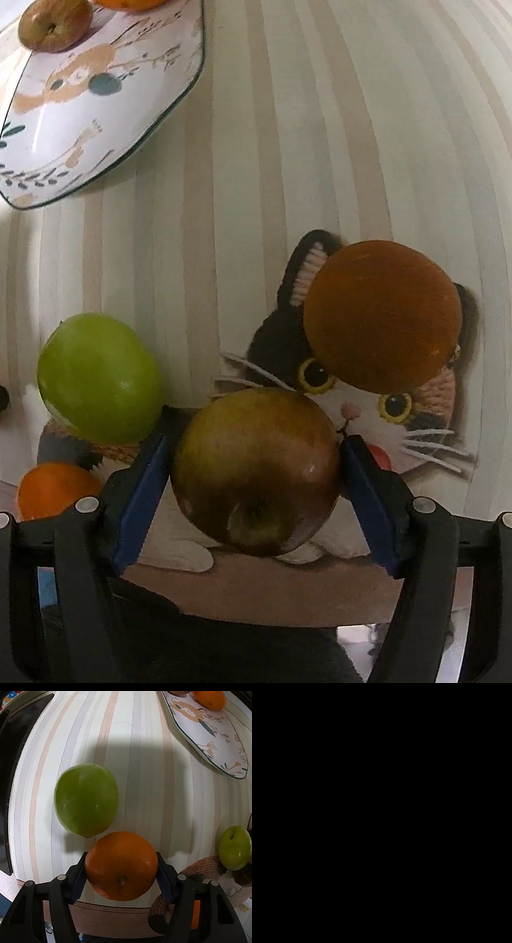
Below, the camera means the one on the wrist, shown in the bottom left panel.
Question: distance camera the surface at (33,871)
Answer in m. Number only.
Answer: 0.120

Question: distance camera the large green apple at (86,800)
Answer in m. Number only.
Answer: 0.076

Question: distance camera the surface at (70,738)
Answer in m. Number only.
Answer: 0.126

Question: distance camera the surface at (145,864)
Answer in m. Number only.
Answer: 0.083

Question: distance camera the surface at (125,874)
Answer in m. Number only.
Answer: 0.079

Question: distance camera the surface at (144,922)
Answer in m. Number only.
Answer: 0.124

